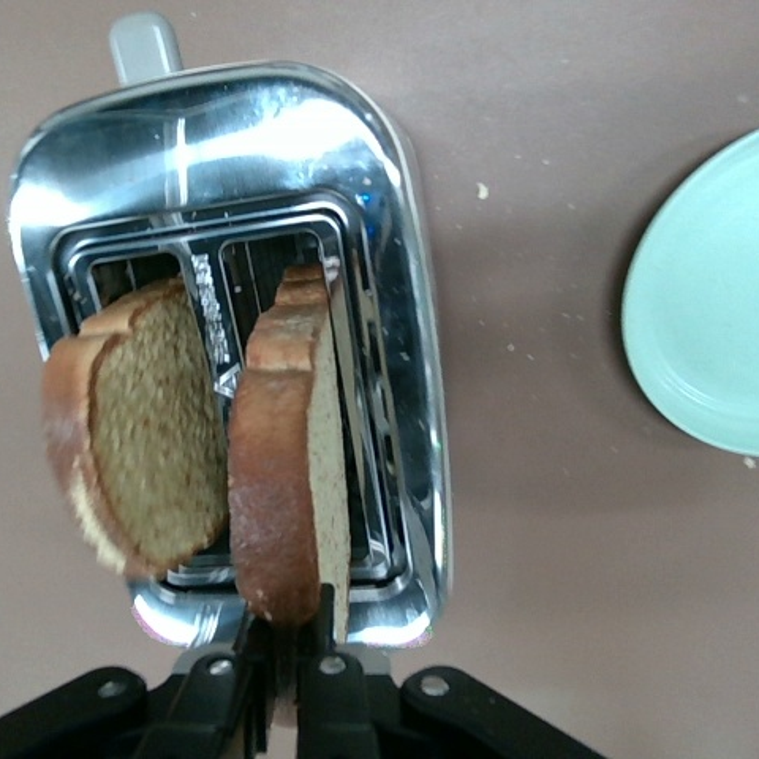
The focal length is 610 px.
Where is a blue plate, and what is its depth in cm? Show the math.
Location: (726, 296)
Endpoints: (726, 149), (726, 448)
Span in the image = 448 - 149 = 299 px
Real span ≈ 18.0 cm
Depth = focal length · real span / span in the image = 610 · 18.0 / 299 = 36.7 cm
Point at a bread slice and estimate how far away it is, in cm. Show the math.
Location: (132, 426)
Endpoints: (104, 309), (166, 571)
Span in the image = √((166 - 104)² + (571 - 309)²) = 269 px
Real span ≈ 10.2 cm
Depth = focal length · real span / span in the image = 610 · 10.2 / 269 = 23.1 cm
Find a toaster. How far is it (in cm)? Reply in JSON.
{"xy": [217, 177], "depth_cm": 20.8}
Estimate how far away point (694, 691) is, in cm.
47.9
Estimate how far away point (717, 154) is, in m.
0.324
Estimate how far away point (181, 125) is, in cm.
20.5
